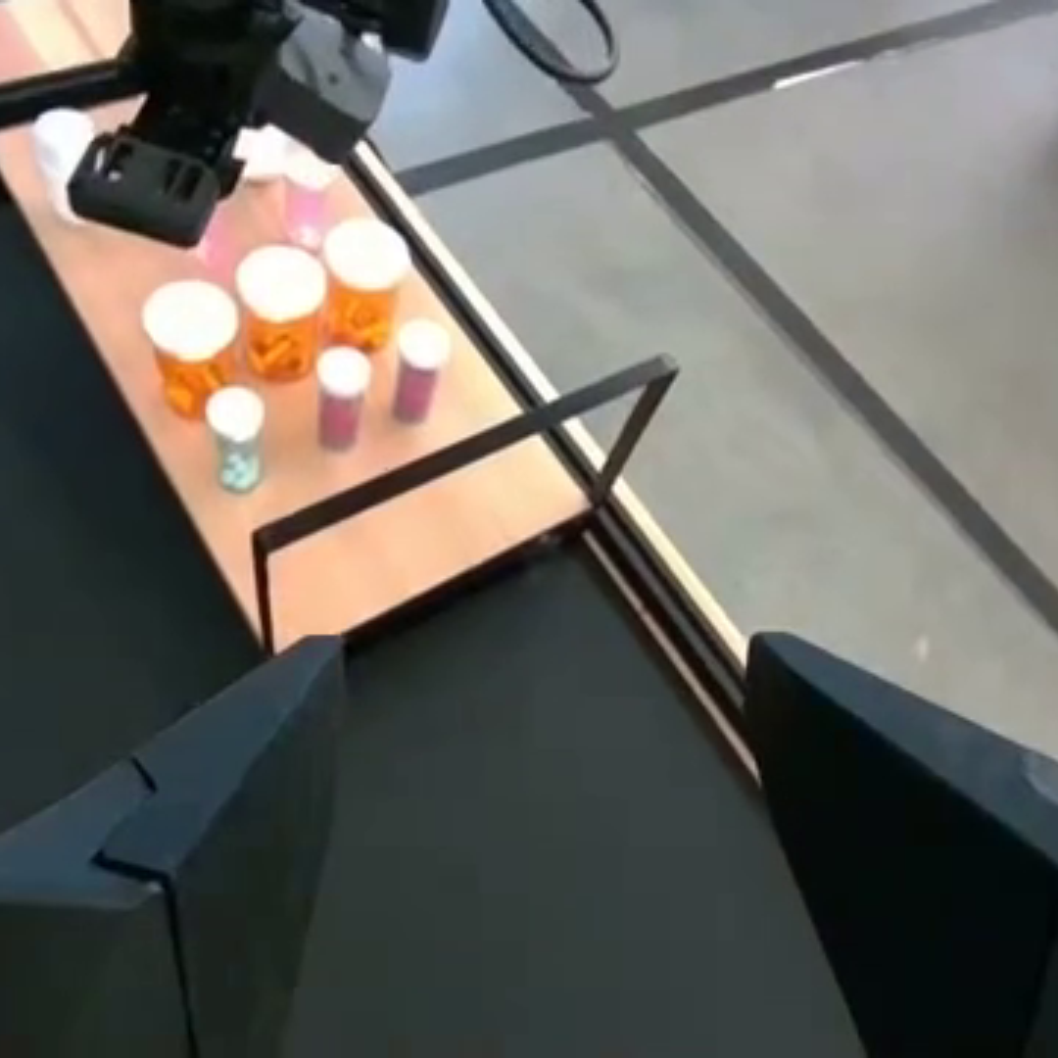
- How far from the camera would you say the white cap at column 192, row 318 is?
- 475 millimeters.
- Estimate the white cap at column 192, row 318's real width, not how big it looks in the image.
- 44 millimeters.
